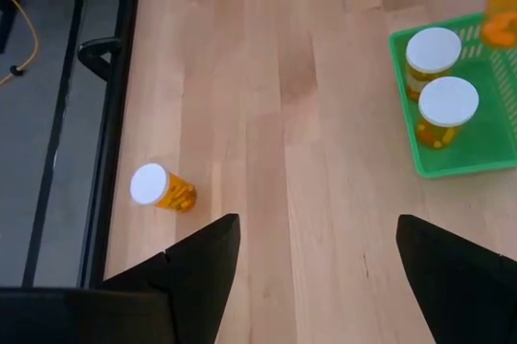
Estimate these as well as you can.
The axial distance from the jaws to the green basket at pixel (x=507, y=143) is 20 cm.
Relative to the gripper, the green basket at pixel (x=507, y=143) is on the right.
